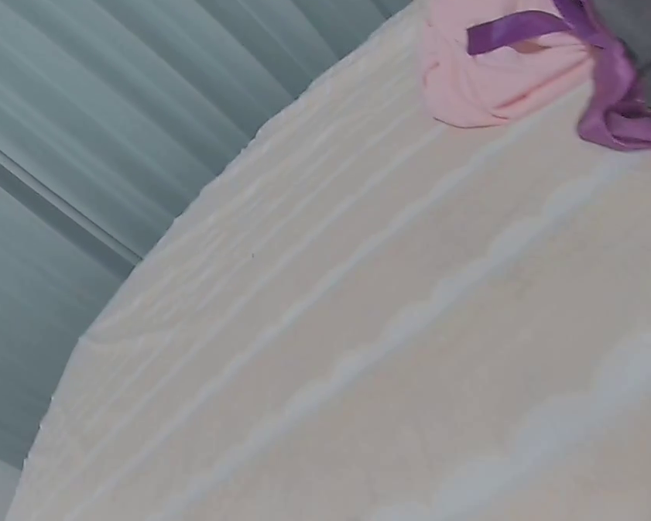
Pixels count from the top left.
the spot at pixel (156, 303) camera range (inches): 23.0
the spot at pixel (623, 462) camera range (inches): 3.0
distance from camera to the spot at pixel (163, 169) (inches): 54.0
the spot at pixel (496, 510) distance to camera (inches): 3.5
distance from camera to the spot at pixel (295, 398) (inches): 7.3
the spot at pixel (287, 24) distance from lens (inches): 50.0
